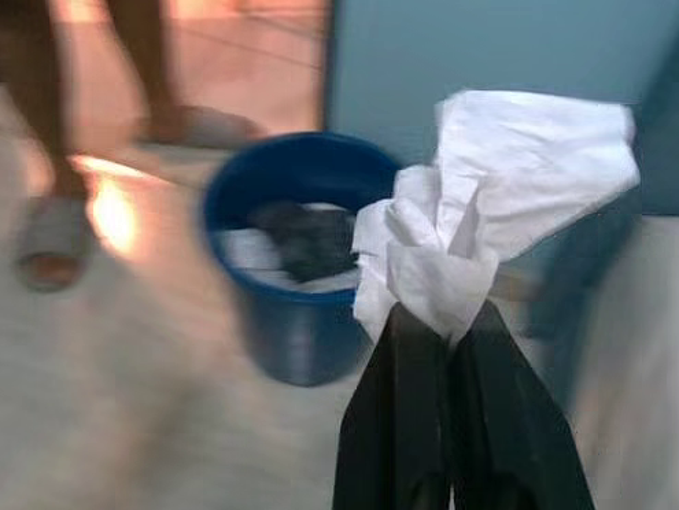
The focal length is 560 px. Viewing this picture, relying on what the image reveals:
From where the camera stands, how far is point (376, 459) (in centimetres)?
6.8

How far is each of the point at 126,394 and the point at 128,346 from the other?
0.073 meters

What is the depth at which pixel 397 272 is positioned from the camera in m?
0.087

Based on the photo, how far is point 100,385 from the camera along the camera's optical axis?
2.708 feet

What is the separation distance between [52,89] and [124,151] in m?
0.257

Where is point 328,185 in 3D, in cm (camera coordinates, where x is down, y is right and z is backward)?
(-10.4, -1.5, -82.8)

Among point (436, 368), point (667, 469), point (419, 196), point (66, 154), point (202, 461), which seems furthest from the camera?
point (66, 154)

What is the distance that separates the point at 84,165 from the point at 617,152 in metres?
1.104

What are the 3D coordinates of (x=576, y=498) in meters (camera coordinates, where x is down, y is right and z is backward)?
(0.028, 0.027, -0.062)

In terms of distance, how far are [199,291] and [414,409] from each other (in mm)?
879

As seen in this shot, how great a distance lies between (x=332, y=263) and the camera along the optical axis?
2.561 ft

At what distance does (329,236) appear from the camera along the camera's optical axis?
79.0 cm

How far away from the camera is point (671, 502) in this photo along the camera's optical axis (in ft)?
1.151

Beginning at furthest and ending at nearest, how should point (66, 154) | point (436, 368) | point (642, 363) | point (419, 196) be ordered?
point (66, 154), point (642, 363), point (419, 196), point (436, 368)

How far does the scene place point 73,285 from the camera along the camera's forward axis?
2.987 ft

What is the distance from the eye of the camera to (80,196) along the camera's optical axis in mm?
994

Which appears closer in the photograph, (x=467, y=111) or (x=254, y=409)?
(x=467, y=111)

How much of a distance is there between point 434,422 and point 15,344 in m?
0.933

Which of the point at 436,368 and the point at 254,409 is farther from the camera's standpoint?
the point at 254,409

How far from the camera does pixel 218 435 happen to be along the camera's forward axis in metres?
0.810

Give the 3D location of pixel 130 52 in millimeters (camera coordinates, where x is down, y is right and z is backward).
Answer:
(-363, -372, -1000)

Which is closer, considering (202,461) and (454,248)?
(454,248)

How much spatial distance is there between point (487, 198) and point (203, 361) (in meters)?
0.813
